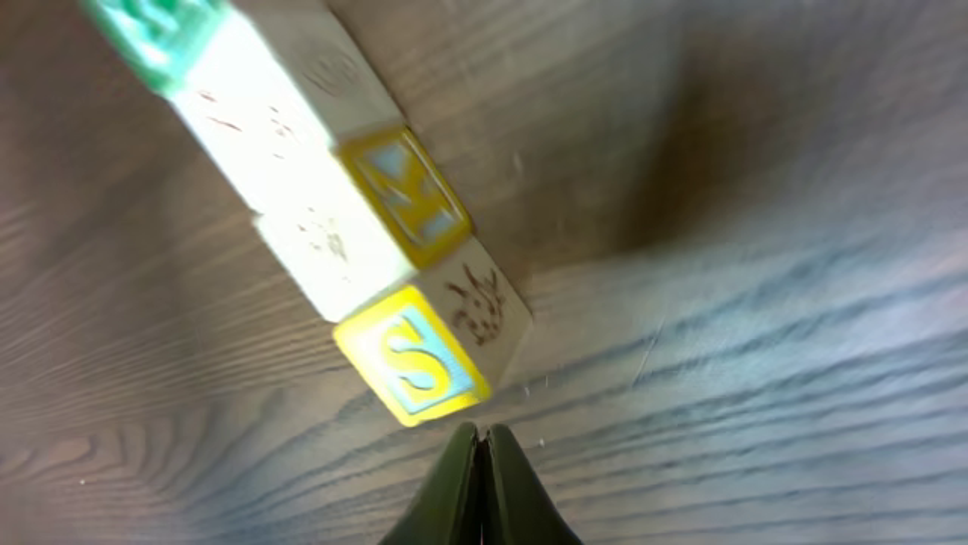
(1) How far should the hand move laterally to line up with the cream wooden cube at (431, 341) (cm)? Number only. Count left as positive.
Solution: 1.0
(2) If we only count the gripper's forward direction, how far is the cream wooden cube at (431, 341) from the fingertips (cm)? Number only.
Solution: 1.5
(3) How much up-down offset separates the cream wooden cube at (431, 341) from the TCP's approach line in the tool frame (cm)? Number only. Use signs: + is up.
Solution: 1.5
